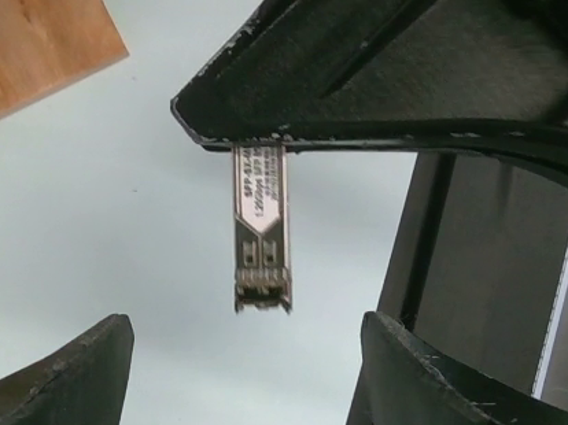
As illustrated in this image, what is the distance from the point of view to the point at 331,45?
11.6 centimetres

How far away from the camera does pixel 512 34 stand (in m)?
0.113

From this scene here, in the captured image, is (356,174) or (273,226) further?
(356,174)

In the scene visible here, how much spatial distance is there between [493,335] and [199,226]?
0.891 feet

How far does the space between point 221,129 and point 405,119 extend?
0.039 metres

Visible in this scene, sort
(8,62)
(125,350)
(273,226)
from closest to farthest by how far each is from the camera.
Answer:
(273,226) < (125,350) < (8,62)

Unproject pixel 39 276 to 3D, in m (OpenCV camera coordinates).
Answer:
(-0.200, 0.052, 0.423)

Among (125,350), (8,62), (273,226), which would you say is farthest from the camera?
(8,62)

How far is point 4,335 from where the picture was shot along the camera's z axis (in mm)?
415

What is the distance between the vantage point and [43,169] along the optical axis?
429 mm

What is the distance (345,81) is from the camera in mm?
116

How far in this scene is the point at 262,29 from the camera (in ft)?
0.386

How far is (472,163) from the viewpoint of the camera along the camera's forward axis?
47.9 centimetres

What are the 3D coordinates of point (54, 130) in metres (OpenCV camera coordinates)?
(-0.188, -0.067, 0.433)

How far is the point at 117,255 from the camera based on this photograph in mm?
433

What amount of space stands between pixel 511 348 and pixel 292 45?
43.4 centimetres

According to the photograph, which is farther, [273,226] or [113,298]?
[113,298]

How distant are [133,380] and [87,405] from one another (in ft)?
1.142

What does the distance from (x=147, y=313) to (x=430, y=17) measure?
1.216 feet

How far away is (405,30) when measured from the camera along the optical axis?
114 millimetres

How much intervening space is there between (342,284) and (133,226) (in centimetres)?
18.2

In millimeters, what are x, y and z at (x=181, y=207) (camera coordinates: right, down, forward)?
(-85, -4, 444)

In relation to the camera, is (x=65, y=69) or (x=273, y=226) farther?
(x=65, y=69)
